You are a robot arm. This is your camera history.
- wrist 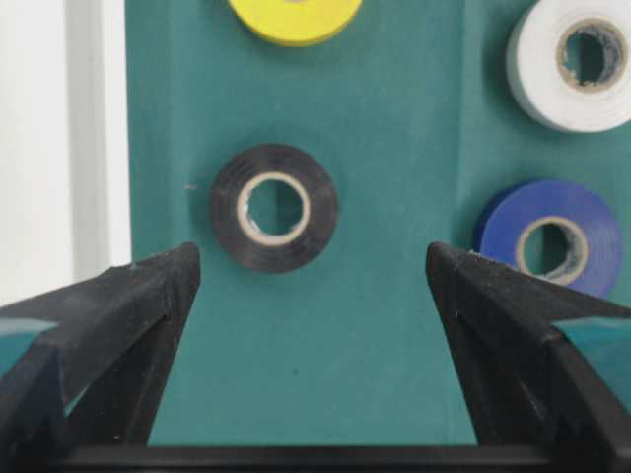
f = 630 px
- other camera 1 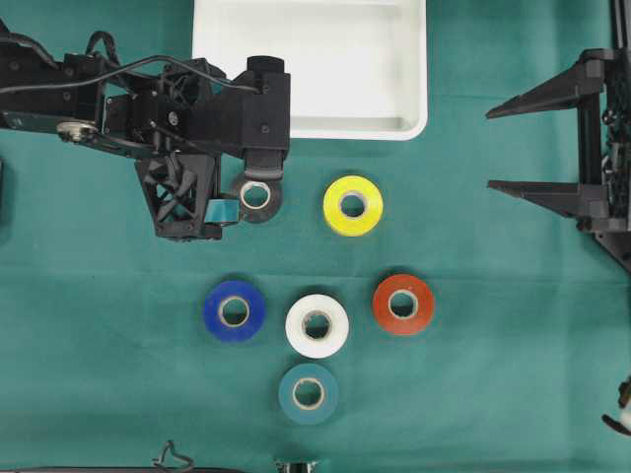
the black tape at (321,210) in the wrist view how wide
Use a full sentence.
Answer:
The width of the black tape at (321,210) in the wrist view is 0.066 m.
